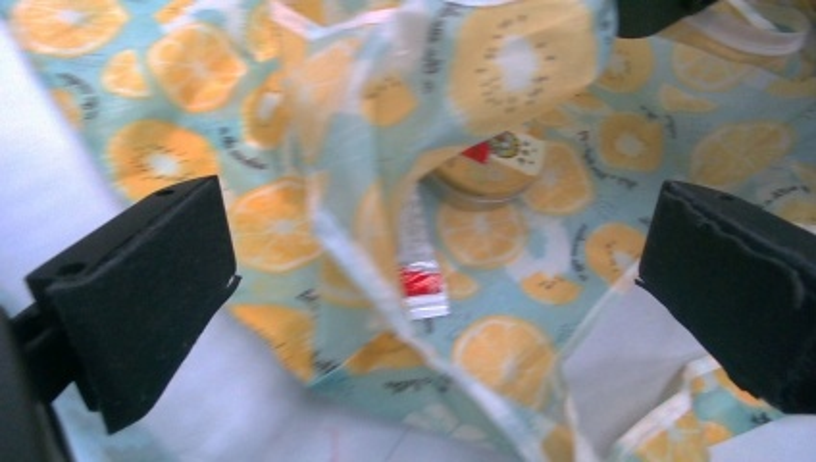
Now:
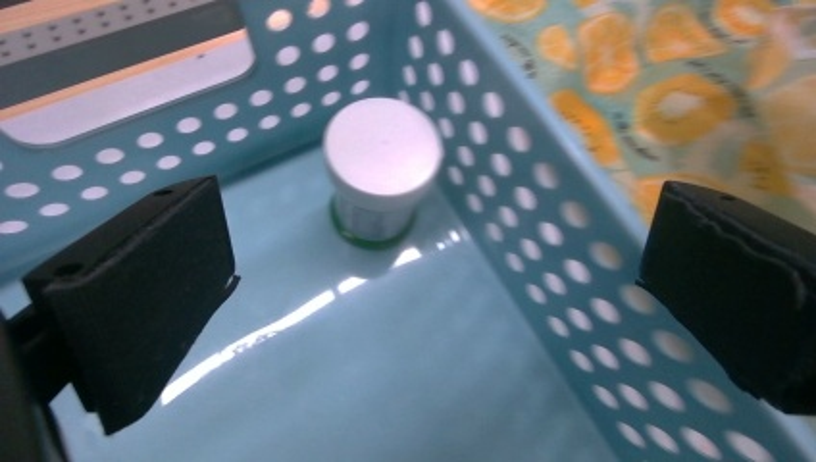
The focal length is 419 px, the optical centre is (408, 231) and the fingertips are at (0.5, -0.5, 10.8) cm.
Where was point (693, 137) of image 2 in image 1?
[280, 136]
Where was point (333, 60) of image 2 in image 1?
out of view
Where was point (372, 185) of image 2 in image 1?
out of view
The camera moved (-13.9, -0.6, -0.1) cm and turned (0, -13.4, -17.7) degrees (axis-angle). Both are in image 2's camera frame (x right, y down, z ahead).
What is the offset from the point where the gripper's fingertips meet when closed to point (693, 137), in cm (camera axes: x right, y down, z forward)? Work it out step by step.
Match in image 1: (280, 136)
Lens distortion: small
With the camera's turn undone = (280, 136) rotated by (0, 13.4, 17.7) degrees = (413, 121)
Disparity in x = 413 - 693 = -280 px
Pixels from centre = 413 - 408 = 5 px
Depth = (focal length * move right - pixels from centre * move ahead) / disparity = (419 * (-13.9) - 5 * (-0.1)) / (-280) = (-5824.1 - (-0.5)) / (-280) = -5823.6 / (-280) = 20.8 cm
Right of the camera ≈ 14.3 cm
Down from the camera ≈ -4.7 cm
From the fingertips = (right, down, depth) - fingertips = (14.3, -4.7, 20.8) - (0.5, -0.5, 10.8) = (13.8, -4.2, 10.0) cm
Between the fingers? no
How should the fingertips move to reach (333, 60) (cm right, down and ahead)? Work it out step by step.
Match in image 1: out of view, so can't triangulate
Depth ≈ 17.3 cm
Right of the camera = (x - centre x) * depth / focal length = (333 - 408) * 17.3 / 419 = -3.1 cm
Down from the camera = (y - centre y) * depth / focal length = (60 - 231) * 17.3 / 419 = -7.1 cm
From the fingertips = (right, down, depth) - fingertips = (-3.1, -7.1, 17.3) - (0.5, -0.5, 10.8) = (-3.6, -6.6, 6.5) cm
Between the fingers? no
